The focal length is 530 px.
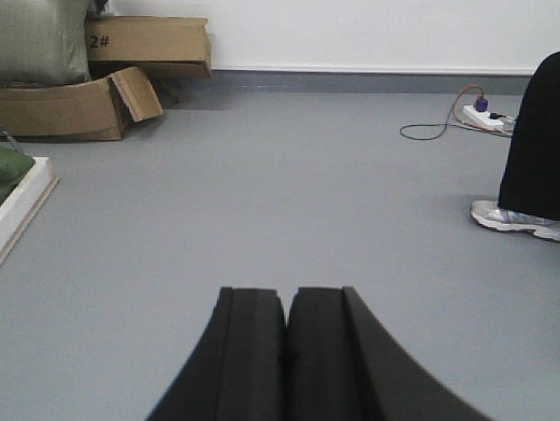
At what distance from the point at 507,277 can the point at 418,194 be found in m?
0.458

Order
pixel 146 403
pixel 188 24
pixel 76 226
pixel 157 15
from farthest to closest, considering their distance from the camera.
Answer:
pixel 157 15 > pixel 188 24 > pixel 76 226 > pixel 146 403

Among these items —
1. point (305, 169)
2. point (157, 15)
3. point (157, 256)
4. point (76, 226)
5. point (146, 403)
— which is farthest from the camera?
point (157, 15)

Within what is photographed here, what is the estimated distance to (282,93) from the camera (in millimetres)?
2629

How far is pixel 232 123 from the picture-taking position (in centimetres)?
232.9

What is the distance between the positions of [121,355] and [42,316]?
26.2cm

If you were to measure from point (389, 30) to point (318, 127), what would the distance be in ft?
2.006

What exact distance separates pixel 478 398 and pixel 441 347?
0.483 feet

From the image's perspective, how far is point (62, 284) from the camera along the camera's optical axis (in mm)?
1462

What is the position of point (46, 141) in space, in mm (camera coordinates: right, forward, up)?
(-940, 2163, 279)

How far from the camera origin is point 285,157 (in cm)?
207.3

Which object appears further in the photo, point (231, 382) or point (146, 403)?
point (146, 403)

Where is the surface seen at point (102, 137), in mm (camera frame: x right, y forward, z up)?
(-718, 2163, 297)

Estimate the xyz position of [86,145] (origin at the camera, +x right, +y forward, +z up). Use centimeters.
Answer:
(-77.2, 213.8, 25.9)

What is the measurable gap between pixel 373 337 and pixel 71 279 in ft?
4.917

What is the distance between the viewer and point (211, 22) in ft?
8.067

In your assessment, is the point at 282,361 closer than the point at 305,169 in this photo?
Yes

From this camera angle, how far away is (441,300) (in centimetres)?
142.7

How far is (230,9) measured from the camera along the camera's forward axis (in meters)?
2.419

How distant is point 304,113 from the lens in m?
2.424

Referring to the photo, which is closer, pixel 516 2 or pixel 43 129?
pixel 43 129

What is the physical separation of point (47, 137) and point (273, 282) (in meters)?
1.260

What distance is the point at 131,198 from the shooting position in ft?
5.965
